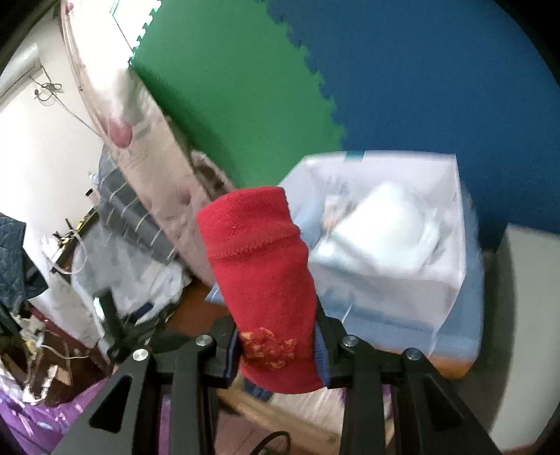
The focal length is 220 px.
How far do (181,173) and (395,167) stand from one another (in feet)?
2.265

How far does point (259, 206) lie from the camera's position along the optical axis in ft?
0.291

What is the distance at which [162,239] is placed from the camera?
91.6cm

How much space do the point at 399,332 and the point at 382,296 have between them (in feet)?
0.199

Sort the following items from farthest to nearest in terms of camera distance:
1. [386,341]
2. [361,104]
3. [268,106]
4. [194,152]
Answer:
[194,152] → [268,106] → [361,104] → [386,341]

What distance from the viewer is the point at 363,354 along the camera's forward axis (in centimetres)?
6.9

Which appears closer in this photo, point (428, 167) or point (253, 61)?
point (428, 167)

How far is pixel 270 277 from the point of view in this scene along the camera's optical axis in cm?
8.7

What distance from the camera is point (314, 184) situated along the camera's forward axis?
0.434 m

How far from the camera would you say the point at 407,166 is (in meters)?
0.292

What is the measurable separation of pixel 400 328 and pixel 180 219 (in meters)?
0.792

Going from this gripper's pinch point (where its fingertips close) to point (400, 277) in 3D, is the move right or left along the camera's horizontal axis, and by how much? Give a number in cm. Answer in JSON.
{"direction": "right", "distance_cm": 11.1}

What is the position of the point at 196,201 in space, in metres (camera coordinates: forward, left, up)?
(0.760, 0.297, 0.148)

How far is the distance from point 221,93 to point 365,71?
17.05 inches

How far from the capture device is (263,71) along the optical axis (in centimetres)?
41.8

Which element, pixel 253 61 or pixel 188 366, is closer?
pixel 188 366

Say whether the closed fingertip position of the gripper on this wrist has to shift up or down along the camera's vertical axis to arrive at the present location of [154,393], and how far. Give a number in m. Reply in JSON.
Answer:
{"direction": "down", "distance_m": 0.021}

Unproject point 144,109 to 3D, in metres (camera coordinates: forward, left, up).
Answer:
(0.571, 0.485, 0.488)

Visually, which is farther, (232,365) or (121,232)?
(121,232)

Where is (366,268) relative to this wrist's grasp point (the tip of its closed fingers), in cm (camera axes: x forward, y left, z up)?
(5.6, -8.2, 1.2)

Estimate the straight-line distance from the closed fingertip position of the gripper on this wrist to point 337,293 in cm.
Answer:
16.1

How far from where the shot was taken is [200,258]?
835 millimetres

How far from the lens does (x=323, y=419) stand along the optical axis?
1.091 feet

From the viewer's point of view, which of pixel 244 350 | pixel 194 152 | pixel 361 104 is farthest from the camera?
pixel 194 152

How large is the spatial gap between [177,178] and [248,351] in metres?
0.773

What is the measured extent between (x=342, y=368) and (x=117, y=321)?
35.3 cm

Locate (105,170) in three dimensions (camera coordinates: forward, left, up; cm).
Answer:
(80.1, 87.4, 36.1)
